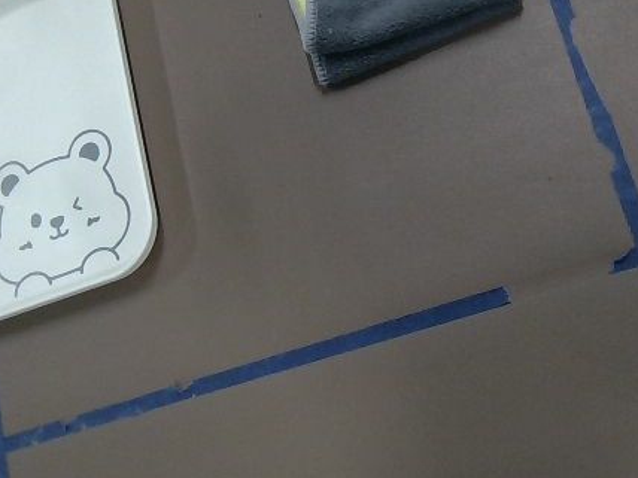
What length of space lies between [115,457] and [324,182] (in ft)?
0.661

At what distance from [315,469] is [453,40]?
0.811 feet

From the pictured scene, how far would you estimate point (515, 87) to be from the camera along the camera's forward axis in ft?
1.201

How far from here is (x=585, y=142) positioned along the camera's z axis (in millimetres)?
347

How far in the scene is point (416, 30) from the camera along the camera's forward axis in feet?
1.260

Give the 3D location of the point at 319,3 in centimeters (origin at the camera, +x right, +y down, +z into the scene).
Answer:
(0.1, -13.1, 39.1)

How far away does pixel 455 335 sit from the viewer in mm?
353

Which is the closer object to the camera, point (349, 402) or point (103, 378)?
point (349, 402)

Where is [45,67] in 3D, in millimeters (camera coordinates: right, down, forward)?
(-181, -113, 481)

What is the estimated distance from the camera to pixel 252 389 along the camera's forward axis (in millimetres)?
387

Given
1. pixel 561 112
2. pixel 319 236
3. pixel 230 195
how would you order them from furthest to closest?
pixel 230 195 → pixel 319 236 → pixel 561 112

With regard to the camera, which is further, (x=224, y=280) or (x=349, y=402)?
(x=224, y=280)

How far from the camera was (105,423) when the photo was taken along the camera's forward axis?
0.417 m

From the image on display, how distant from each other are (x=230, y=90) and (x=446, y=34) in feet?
0.442

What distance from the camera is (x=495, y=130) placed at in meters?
0.365

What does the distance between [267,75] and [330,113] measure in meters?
0.049

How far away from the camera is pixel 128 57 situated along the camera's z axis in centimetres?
46.1

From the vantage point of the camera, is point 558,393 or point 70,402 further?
point 70,402

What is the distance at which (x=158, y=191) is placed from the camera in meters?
0.434

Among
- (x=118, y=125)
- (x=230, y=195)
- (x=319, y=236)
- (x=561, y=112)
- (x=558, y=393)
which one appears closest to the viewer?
(x=558, y=393)

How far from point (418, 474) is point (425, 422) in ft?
0.087

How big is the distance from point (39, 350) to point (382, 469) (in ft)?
0.753

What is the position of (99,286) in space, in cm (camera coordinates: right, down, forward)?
(-13.4, 3.0, 43.6)
